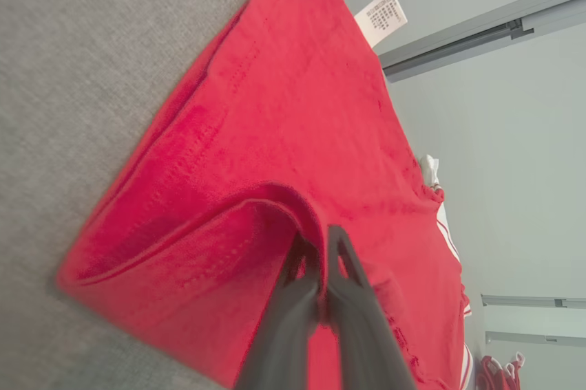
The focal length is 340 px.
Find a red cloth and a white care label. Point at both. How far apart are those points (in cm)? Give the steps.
Red cloth: at (271, 155), depth: about 16.9 cm
White care label: at (381, 18), depth: about 23.5 cm
Offset across the image: about 12.6 cm
Depth offset = 23.5 - 16.9 = 6.6 cm
Distance = sqrt(offset across the image^2 + depth offset^2) = sqrt(12.6^2 + 6.6^2) = 14.2 cm
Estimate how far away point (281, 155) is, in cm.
17.4
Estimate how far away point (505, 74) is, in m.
0.626
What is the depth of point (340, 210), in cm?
20.9
